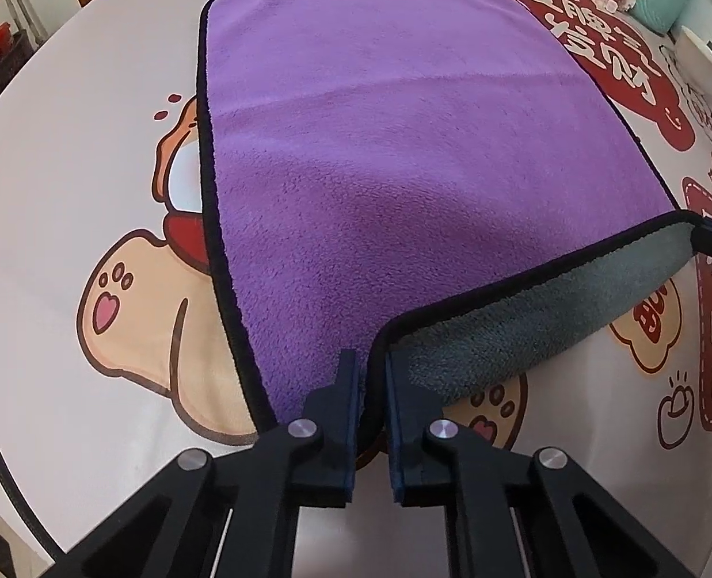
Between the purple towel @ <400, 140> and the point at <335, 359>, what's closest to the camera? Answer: point at <335, 359>
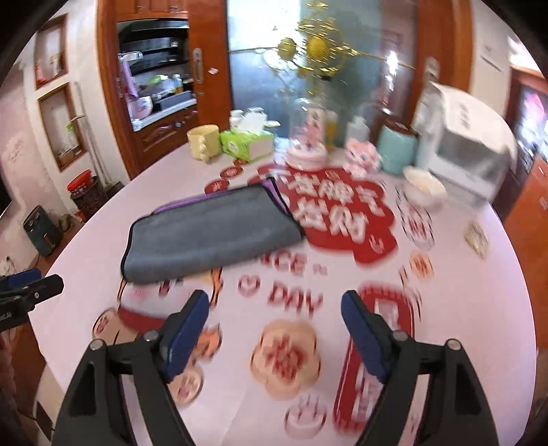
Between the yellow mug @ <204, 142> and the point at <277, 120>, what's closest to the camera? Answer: yellow mug @ <204, 142>
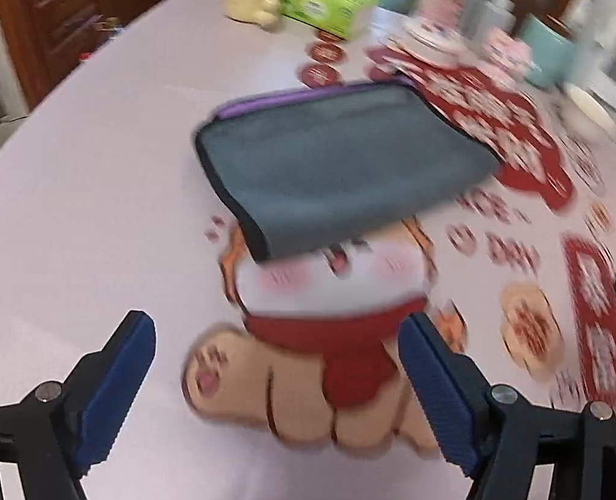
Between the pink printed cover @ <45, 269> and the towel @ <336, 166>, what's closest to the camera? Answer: pink printed cover
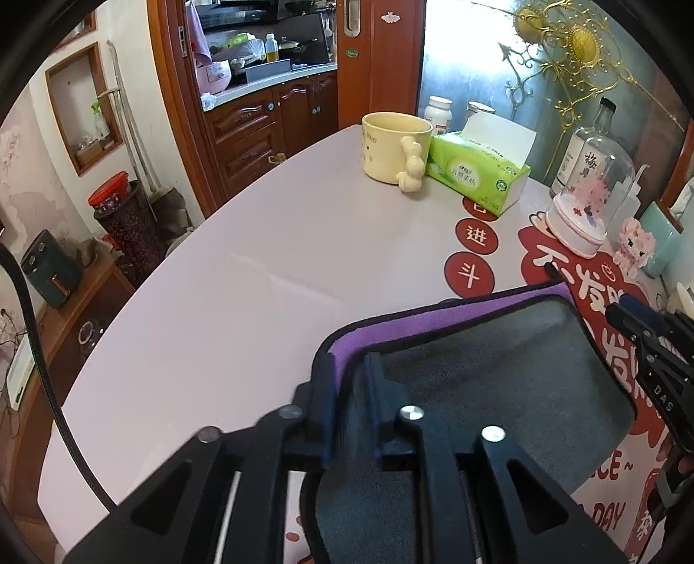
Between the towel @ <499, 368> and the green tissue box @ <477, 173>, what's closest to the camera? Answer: towel
